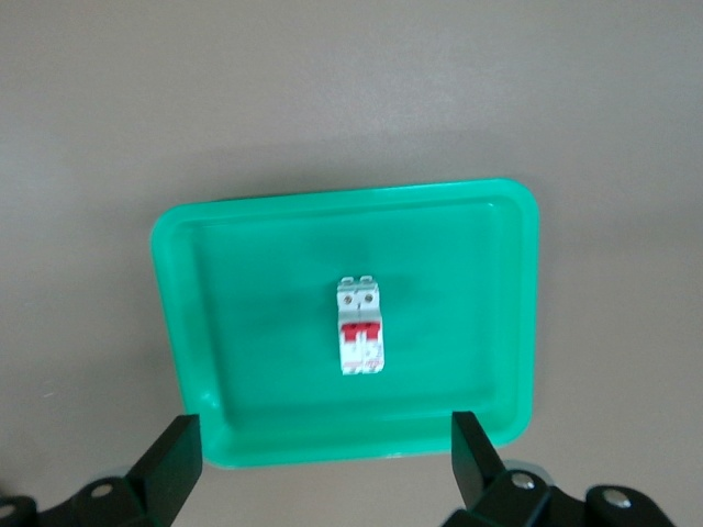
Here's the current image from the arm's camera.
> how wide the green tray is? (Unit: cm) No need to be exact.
33 cm
